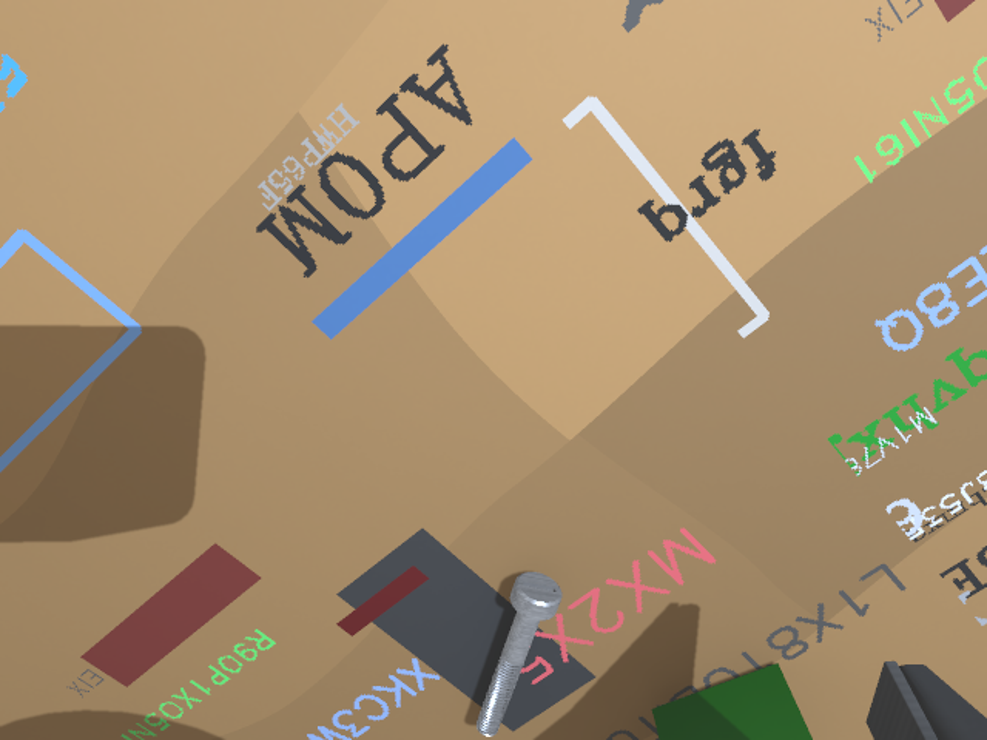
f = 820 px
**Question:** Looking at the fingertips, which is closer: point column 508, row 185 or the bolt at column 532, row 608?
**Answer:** the bolt at column 532, row 608

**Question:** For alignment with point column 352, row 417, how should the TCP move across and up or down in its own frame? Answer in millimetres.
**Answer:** 12 mm left, 17 mm up

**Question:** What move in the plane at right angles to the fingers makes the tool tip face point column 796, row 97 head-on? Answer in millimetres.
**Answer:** 45 mm right, 61 mm up

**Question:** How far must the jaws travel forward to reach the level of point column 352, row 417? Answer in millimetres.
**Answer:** approximately 33 mm

